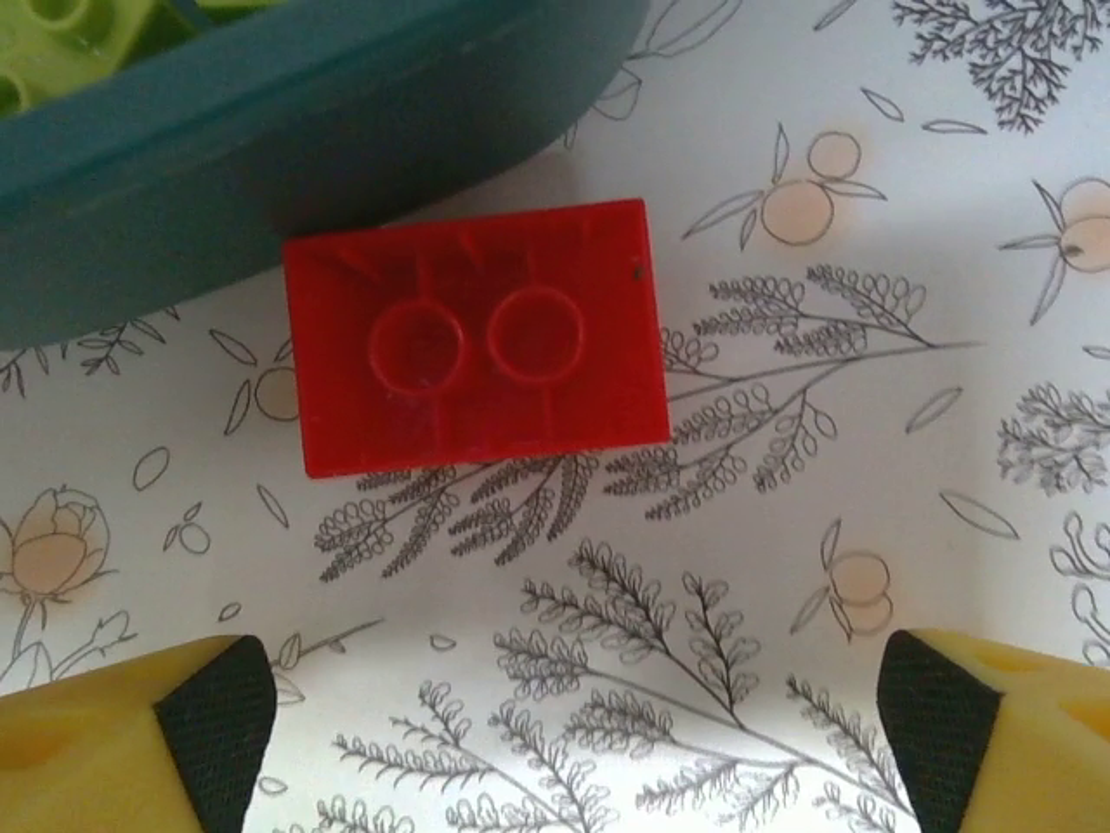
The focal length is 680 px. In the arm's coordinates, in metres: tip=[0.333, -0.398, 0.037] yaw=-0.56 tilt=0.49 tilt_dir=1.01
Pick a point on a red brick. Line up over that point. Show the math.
Red brick: at (479, 339)
Going straight down, the gripper lands at: (572, 632)
Gap right in the image ≈ -0.012 m
Gap up in the image ≈ 0.046 m
Image right, in the arm's axes = (cos(yaw), sin(yaw)) = (cos(-0.56), sin(-0.56)) = (0.847, -0.531)
Image up, in the arm's axes = (-sin(yaw), cos(yaw)) = (0.531, 0.847)
Move = gap right × image right + gap up × image up = -0.012 × (0.847, -0.531) + 0.046 × (0.531, 0.847) = (0.014, 0.045) m
Goal = tip + move = (0.333, -0.398) + (0.014, 0.045) = (0.347, -0.353) m
Distance to move = √(0.014² + 0.045²) = 0.047 m
Lined up before the move (within 0.02 m)? 0.047 ≥ 0.02, so no
